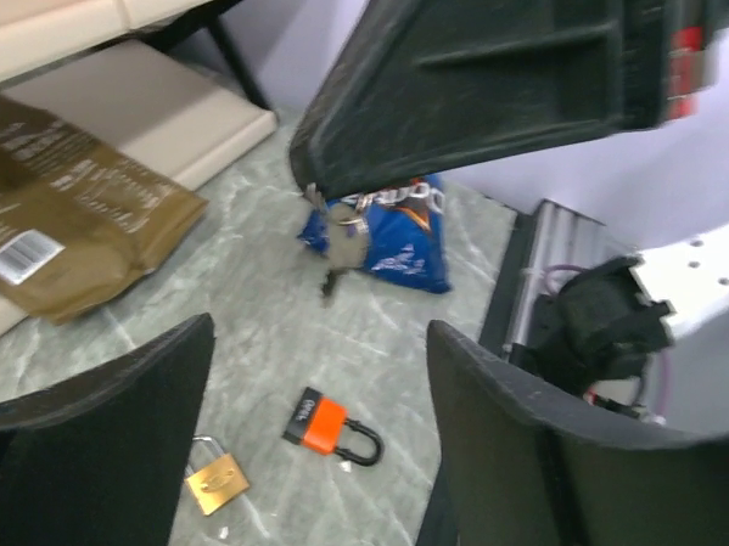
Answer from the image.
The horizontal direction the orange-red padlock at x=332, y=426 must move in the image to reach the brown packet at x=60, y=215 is left.
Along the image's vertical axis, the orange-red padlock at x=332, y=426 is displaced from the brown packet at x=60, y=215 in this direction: down.
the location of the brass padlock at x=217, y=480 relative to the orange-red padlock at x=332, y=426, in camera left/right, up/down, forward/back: 9 cm to the left, 3 cm down and 4 cm back
